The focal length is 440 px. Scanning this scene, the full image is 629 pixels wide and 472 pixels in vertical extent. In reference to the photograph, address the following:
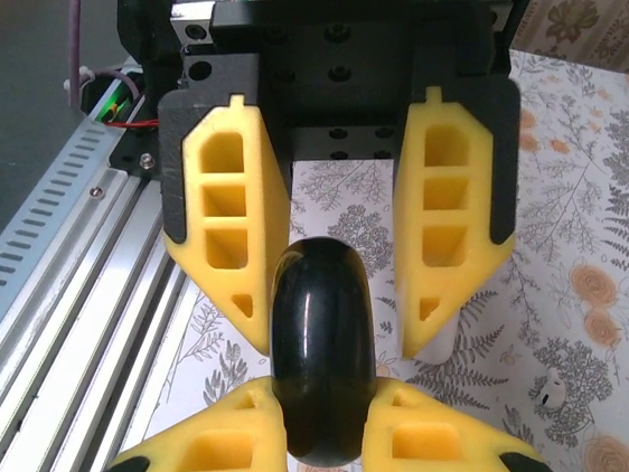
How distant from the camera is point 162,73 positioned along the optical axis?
1.262ft

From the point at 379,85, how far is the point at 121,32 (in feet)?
1.04

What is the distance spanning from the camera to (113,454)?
0.27 meters

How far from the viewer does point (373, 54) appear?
0.382 feet

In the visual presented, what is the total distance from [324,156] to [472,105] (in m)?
0.07

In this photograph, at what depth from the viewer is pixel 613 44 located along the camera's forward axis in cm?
62.8

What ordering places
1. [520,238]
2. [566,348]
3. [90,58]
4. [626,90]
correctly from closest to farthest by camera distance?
[566,348]
[520,238]
[90,58]
[626,90]

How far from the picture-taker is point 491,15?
0.376 ft

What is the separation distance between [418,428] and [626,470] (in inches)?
12.53

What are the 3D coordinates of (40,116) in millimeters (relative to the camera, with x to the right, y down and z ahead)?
(-262, -114, 417)

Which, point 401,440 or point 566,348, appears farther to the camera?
point 566,348

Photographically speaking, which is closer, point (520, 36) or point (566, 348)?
point (566, 348)

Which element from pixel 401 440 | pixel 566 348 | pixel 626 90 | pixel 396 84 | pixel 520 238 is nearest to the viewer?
pixel 401 440

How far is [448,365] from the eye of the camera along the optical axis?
320 millimetres

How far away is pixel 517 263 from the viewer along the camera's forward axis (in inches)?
14.91

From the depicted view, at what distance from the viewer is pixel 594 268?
0.38 m

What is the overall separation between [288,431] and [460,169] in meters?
0.07

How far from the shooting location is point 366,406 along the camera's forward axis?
0.08 metres

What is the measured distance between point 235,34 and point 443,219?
2.78 inches

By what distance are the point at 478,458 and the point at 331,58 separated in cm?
10.0

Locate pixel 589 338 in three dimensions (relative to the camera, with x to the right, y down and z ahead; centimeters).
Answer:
(22.0, 8.2, 34.4)

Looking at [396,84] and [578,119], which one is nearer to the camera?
[396,84]

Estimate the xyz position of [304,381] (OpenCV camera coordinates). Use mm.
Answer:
(-2, 26, 77)
